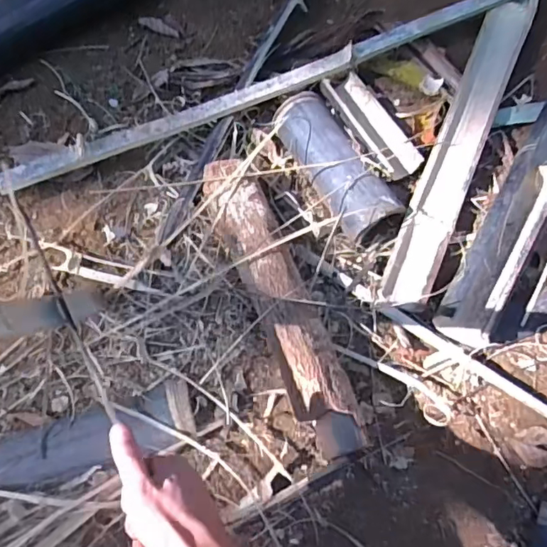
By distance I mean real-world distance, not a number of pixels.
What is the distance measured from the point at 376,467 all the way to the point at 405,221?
0.342 meters

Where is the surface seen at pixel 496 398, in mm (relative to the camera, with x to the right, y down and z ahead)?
(293, 165, 693)

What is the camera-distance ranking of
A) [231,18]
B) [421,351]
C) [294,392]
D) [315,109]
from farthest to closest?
[231,18]
[315,109]
[421,351]
[294,392]

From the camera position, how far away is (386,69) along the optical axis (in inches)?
35.53

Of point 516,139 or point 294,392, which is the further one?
point 516,139

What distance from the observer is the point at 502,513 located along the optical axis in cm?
64.4

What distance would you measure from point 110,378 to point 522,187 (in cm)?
63.1

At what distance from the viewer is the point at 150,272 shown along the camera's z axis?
2.376 feet

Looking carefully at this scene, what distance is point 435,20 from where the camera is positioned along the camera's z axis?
2.891 feet

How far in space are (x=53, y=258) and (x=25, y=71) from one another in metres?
0.367

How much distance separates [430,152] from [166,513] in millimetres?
629

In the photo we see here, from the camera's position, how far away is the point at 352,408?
624 mm

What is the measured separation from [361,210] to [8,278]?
19.78 inches

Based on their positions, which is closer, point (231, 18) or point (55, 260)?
point (55, 260)

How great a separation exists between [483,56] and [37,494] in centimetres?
91.3

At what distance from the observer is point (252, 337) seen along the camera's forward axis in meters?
0.719

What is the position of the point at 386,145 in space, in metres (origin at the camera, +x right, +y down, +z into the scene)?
(0.171, -0.193, 0.800)

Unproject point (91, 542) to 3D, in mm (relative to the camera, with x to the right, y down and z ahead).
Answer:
(-213, 315, 618)

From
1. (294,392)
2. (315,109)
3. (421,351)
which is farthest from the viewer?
(315,109)

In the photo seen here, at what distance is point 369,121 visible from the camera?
0.825m

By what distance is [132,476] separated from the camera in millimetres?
432

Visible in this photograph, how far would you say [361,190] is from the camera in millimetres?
747

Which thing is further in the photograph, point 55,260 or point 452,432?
point 55,260
